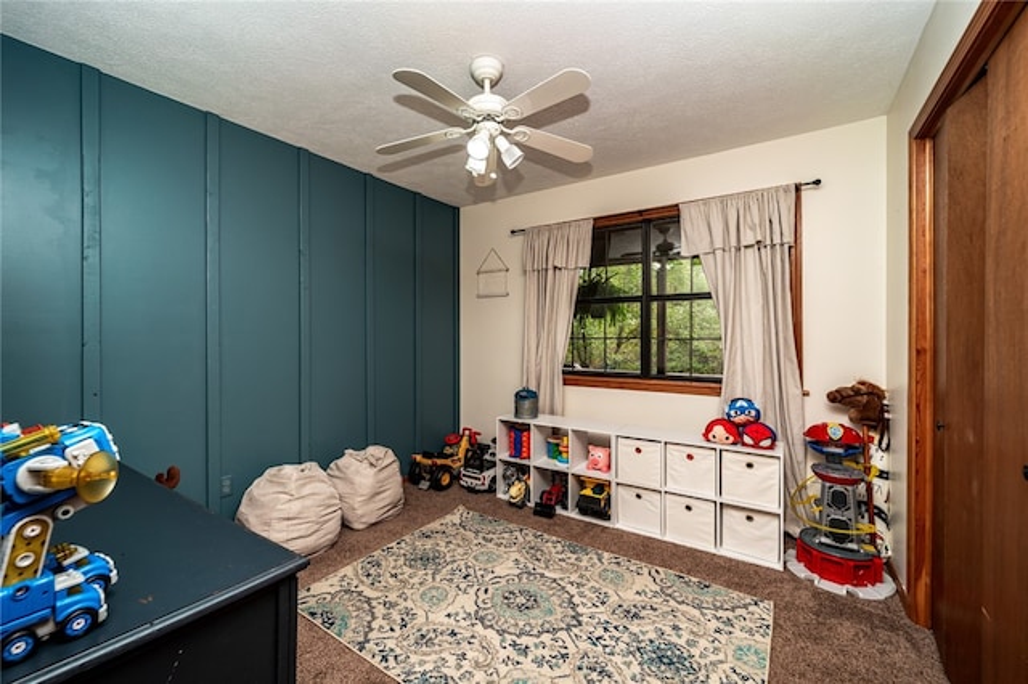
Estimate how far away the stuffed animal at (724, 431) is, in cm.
278.3
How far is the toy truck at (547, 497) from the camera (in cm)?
323.6
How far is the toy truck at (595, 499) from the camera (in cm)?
311.5
